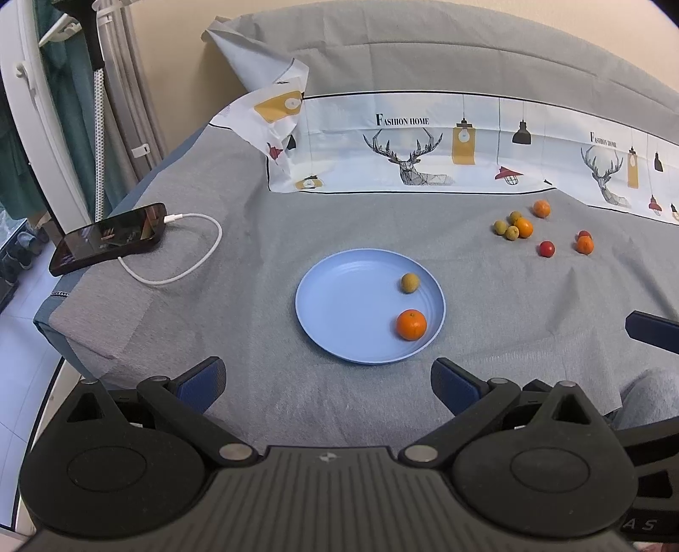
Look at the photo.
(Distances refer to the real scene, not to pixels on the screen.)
Question: Give me the direct distance from pixel (464, 404) to pixel (354, 72).
Answer: 71.0cm

Question: Which lies at a shorter distance from the camera: pixel (416, 202) or pixel (328, 164)?
Answer: pixel (416, 202)

Question: Which of pixel (392, 426) and pixel (512, 171) is the camera farther from?
Answer: pixel (512, 171)

